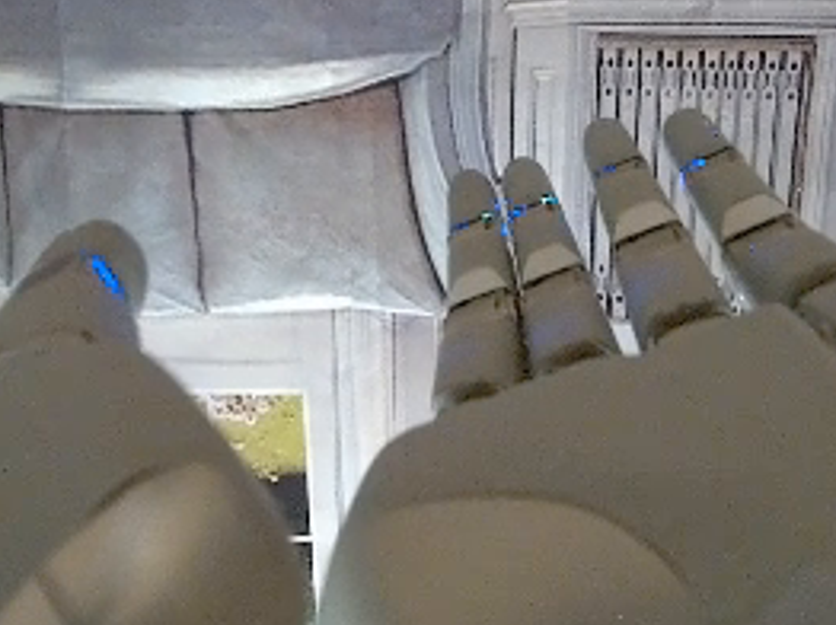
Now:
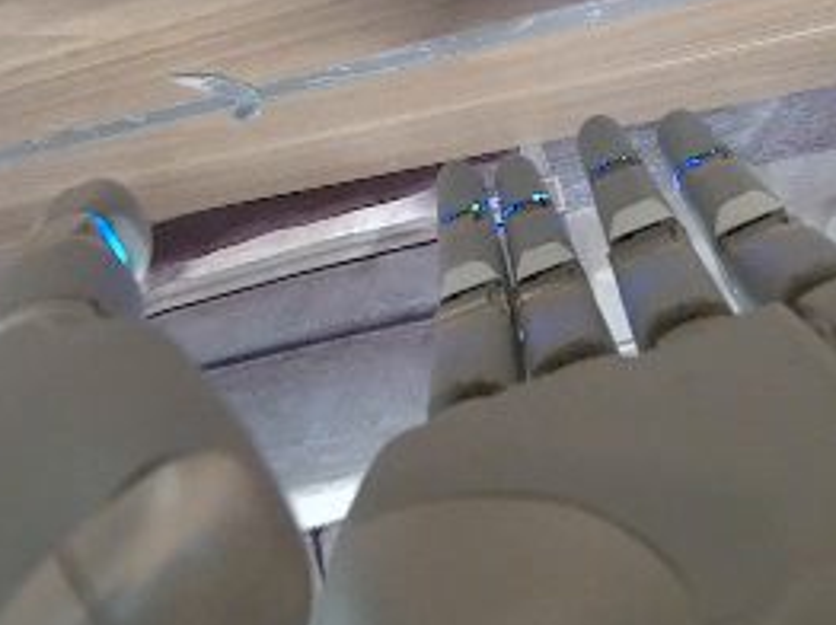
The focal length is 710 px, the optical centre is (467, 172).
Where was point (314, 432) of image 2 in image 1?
[197, 16]
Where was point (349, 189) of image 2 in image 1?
out of view
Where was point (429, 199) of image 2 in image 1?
out of view
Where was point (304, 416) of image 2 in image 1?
out of view
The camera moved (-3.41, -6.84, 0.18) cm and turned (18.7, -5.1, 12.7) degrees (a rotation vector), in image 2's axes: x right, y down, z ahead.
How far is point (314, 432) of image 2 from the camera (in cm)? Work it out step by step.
Match in image 1: (197, 16)
Lens distortion: small, but non-square pixels can throw off triangulation
Depth by eye ≈ 52.0 cm
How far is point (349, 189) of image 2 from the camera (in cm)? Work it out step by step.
Match in image 1: out of view, so can't triangulate
Depth by eye ≈ 53.4 cm
